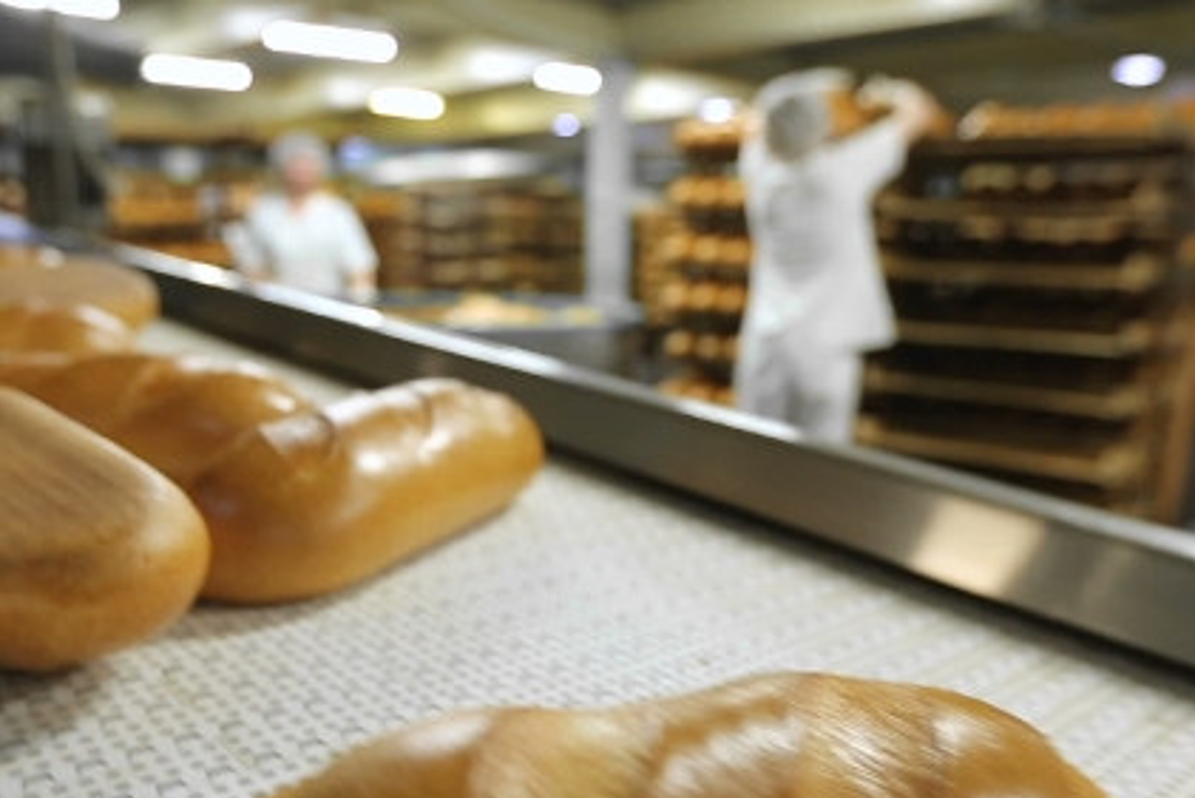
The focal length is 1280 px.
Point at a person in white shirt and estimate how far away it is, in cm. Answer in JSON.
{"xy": [818, 248], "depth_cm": 425.7}
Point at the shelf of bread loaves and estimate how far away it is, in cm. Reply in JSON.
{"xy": [1054, 299], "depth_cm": 499.0}
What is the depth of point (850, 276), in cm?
429.2
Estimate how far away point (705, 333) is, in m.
5.944
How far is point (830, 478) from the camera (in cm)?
178.6
